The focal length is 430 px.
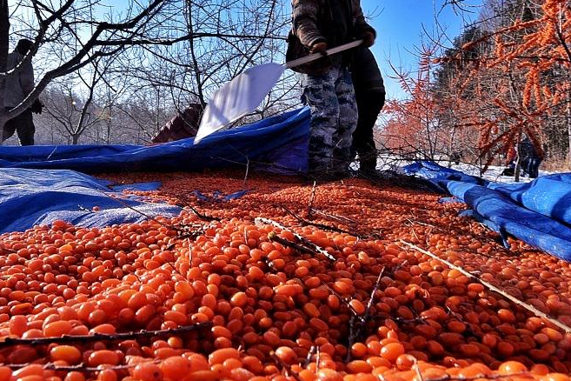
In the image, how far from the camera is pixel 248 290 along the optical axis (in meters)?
1.37

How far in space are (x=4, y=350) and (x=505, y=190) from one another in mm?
3376

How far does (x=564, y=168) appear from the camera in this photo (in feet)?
34.3

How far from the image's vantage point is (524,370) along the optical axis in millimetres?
1013

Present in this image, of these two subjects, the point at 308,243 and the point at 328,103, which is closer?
the point at 308,243

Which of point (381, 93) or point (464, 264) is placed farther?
point (381, 93)

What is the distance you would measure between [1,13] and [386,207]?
4.34 m

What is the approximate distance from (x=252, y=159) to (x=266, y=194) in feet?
4.88

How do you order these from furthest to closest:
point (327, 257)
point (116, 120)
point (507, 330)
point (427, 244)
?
point (116, 120) → point (427, 244) → point (327, 257) → point (507, 330)

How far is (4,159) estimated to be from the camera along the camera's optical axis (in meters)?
4.34

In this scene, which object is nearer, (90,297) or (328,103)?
(90,297)

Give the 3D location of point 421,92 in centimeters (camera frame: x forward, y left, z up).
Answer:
(903, -296, 211)

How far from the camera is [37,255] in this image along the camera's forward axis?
1866 millimetres

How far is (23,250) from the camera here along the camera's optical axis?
1911 millimetres

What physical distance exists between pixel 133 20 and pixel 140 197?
92.0 inches

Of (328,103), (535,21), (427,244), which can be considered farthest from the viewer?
(328,103)

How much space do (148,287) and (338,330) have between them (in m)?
0.59

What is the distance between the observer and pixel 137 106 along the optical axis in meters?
16.5

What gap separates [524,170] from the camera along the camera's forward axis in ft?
26.9

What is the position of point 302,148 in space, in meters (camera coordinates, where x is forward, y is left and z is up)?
(5.15, -0.21, 0.51)

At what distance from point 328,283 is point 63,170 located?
314cm

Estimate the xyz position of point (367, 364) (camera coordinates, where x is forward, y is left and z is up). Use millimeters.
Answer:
(1038, -202, -423)

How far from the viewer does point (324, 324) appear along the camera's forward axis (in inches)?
50.4
